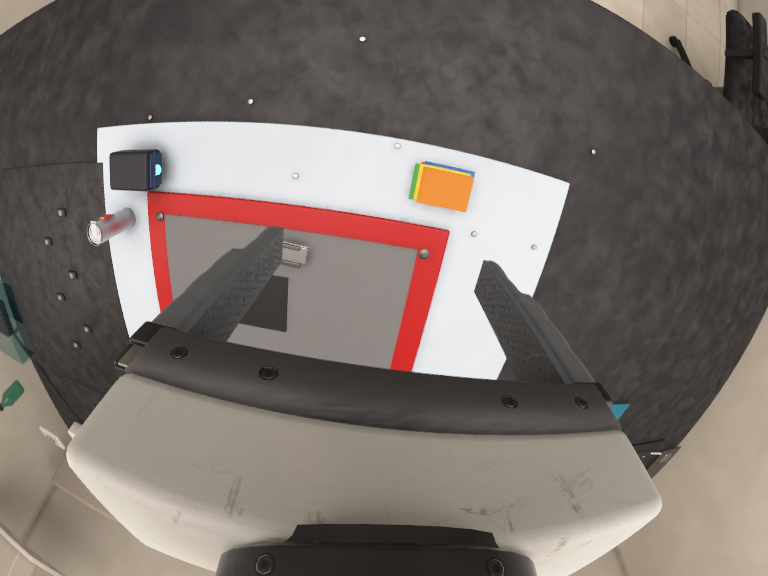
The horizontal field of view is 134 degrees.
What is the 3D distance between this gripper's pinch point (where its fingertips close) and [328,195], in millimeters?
261

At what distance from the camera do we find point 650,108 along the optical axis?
0.353 metres

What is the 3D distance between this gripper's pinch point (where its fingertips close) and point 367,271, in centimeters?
26.6

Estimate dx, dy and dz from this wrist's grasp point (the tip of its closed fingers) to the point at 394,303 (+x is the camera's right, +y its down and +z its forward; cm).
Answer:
(1.7, 4.1, 28.8)

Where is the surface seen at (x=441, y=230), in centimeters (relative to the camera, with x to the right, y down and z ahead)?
(8.0, -8.0, 44.7)

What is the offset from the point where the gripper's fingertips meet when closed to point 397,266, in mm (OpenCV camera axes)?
(20, -13, 261)

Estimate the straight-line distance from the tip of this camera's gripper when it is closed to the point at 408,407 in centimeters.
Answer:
14.6

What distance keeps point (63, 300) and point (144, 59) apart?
569 millimetres

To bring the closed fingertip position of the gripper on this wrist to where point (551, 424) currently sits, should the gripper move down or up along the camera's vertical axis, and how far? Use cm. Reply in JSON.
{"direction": "down", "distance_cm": 5.1}

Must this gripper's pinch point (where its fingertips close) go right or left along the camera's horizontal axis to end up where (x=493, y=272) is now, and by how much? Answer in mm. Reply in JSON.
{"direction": "right", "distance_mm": 66}

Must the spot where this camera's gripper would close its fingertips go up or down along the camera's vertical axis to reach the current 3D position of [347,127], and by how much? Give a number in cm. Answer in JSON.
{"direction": "up", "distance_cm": 19.4}

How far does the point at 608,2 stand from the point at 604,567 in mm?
2876

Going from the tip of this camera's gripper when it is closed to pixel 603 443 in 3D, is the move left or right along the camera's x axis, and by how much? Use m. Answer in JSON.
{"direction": "right", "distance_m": 0.055}

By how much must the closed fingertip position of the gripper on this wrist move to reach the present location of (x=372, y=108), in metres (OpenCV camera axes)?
(-0.014, -0.217, 0.179)

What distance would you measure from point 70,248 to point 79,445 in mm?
742

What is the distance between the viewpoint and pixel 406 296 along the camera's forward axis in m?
0.490

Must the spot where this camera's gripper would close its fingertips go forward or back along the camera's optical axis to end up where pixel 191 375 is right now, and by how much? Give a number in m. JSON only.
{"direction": "back", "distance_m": 0.144}

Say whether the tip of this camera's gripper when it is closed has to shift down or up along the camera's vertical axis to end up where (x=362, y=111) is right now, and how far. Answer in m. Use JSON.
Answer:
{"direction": "up", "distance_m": 0.214}

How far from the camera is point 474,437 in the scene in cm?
6.3

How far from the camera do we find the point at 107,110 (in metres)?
0.358
